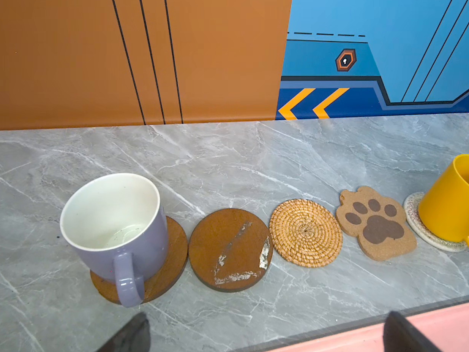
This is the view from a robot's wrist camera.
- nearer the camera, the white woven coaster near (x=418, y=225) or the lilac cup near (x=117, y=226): the lilac cup
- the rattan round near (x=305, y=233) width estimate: 11 centimeters
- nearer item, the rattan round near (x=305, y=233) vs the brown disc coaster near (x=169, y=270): the brown disc coaster
